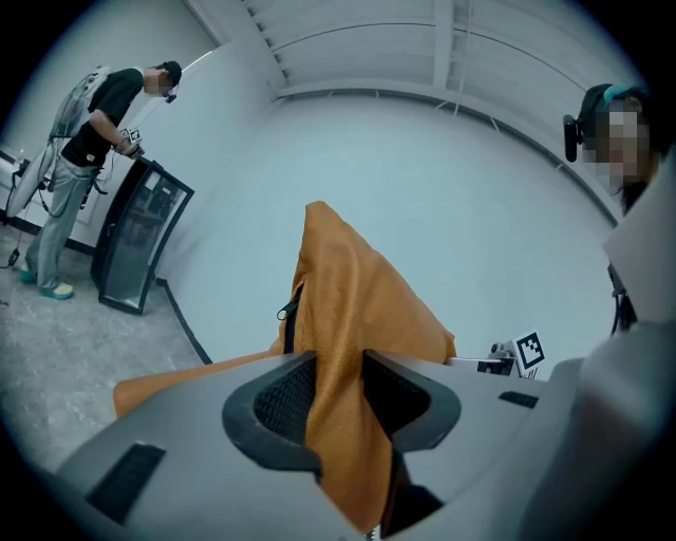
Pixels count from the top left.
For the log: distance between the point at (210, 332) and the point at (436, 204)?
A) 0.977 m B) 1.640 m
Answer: B
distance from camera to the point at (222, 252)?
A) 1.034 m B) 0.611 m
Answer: A
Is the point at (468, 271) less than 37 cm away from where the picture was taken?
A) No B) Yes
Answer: A
